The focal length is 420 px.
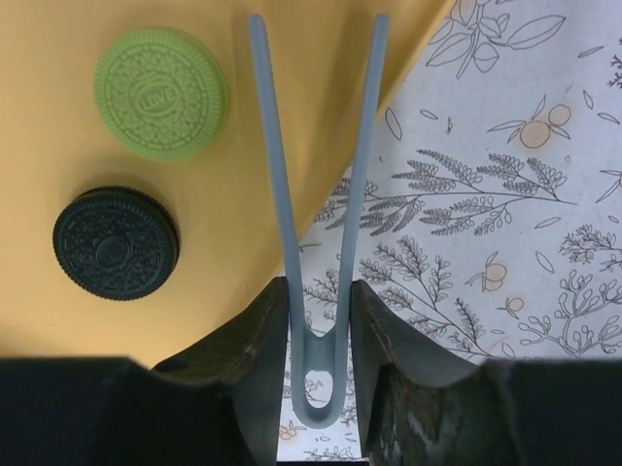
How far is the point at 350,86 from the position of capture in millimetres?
152

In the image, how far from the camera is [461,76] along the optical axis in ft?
0.503

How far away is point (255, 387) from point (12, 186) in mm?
148

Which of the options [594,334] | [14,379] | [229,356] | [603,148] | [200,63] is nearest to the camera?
[14,379]

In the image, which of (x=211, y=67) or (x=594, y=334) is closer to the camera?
(x=211, y=67)

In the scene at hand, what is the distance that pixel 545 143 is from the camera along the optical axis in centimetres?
16.2

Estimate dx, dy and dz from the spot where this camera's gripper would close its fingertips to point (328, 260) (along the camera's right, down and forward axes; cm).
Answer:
(0.5, -0.8, 3.2)

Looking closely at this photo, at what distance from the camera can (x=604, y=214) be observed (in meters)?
0.172

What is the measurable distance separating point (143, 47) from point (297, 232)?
0.083m

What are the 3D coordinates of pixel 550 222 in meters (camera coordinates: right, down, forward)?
(0.101, -0.004, 0.174)

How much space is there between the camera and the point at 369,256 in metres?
0.180

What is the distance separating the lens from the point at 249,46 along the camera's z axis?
0.147 m

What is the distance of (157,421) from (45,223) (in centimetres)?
16.2

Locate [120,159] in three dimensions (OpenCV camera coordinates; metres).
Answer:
(-0.072, -0.028, 0.162)

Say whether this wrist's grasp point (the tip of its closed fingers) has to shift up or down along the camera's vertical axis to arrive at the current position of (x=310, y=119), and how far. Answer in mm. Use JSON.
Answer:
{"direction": "up", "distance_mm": 62}

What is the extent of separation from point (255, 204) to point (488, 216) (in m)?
0.096

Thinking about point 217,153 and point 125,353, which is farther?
point 125,353

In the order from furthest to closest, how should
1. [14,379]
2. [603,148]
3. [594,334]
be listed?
[594,334] → [603,148] → [14,379]

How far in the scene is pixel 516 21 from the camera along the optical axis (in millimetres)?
147

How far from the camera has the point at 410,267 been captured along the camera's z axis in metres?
0.182

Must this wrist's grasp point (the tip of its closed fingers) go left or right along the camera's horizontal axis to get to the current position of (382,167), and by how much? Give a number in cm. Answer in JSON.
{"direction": "right", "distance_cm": 2.5}

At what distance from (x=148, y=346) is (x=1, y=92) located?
116mm

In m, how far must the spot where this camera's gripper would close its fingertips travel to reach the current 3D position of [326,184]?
0.041

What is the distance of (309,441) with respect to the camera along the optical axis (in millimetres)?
217

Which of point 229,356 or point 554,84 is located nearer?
point 229,356

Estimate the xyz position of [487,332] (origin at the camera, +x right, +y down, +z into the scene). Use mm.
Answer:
(83, 47, 194)

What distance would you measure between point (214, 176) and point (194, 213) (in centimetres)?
1.8
